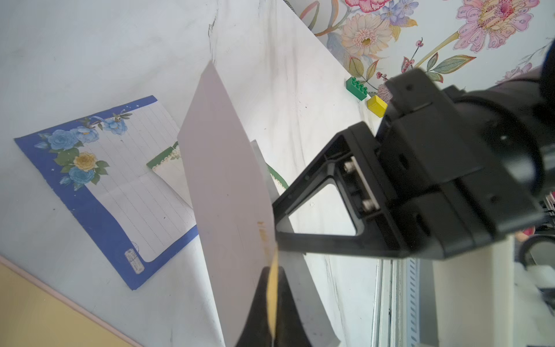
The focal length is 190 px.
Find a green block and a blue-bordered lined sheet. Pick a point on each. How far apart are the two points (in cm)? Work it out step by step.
Green block: pixel (355, 87), depth: about 53.9 cm
Blue-bordered lined sheet: pixel (91, 156), depth: about 19.9 cm
Difference in the image plane: about 45.7 cm
Depth difference = 53.9 - 19.9 = 34.0 cm
Total distance = sqrt(difference in the image plane^2 + depth difference^2) = sqrt(45.7^2 + 34.0^2) = 57.0 cm
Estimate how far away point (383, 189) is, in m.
0.09
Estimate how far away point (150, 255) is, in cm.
19.6
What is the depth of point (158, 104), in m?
0.25
